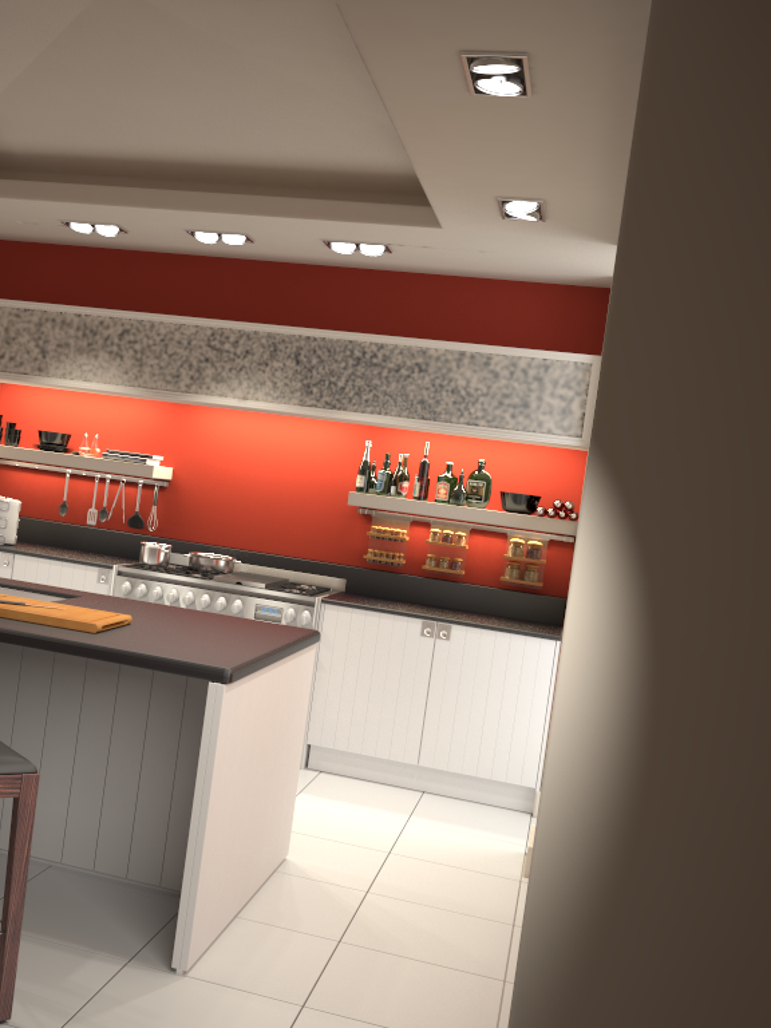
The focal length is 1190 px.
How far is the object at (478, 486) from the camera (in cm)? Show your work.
Opposite edges: (480, 458), (478, 508)
Physical span ≈ 30.5 cm
Span in pixels = √((480 - 478)² + (508 - 458)²) = 50 px
Depth = focal length · physical span / span in pixels = 1190 · 30.5 / 50 = 725.9 cm
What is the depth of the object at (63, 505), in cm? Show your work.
Opposite edges: (94, 475), (94, 526)
Physical span ≈ 35.2 cm
Span in pixels = 526 - 475 = 51 px
Depth = focal length · physical span / span in pixels = 1190 · 35.2 / 51 = 821.3 cm
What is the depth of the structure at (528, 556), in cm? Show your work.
Opposite edges: (529, 533), (521, 586)
Physical span ≈ 33.6 cm
Span in pixels = √((529 - 521)² + (586 - 533)²) = 54 px
Depth = focal length · physical span / span in pixels = 1190 · 33.6 / 54 = 740.4 cm
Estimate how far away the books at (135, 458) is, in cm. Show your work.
Opposite edges: (103, 453), (161, 461)
Physical span ≈ 39.2 cm
Span in pixels = √((161 - 103)² + (461 - 453)²) = 59 px
Depth = focal length · physical span / span in pixels = 1190 · 39.2 / 59 = 790.6 cm
